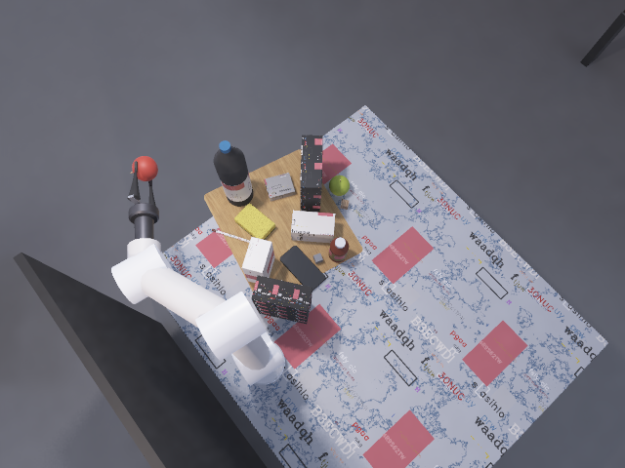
Q1. Checking: how far is point (8, 274) from my camera right now, in meters? Round it. Just the number.
A1. 2.0

Q2. Please determine how far apart point (30, 438) and point (168, 220) are. In meters, please. Round it. Just the number.
A2. 1.0

Q3. Give me the depth of the phone located at (302, 267). In meters, please. Round it. Just the number.
A3. 1.4

Q4. Which is nearer to the camera, would you say: point (168, 220) or the box located at (311, 173)?
A4. box located at (311, 173)

Q5. Quick one: depth of point (219, 115), in meters? Round it. Just the number.
A5. 2.3

Q6. How far back from the lens is point (308, 272), in meters? Round it. Just the number.
A6. 1.4

Q7. When you look at this photo, can you tell me which of the two, point (295, 372) or point (192, 221), is positioned farther away from the camera that took it?
A7. point (192, 221)

Q8. What's the range from the camera to point (30, 438), in meters? Round it. Just the number.
A8. 1.8

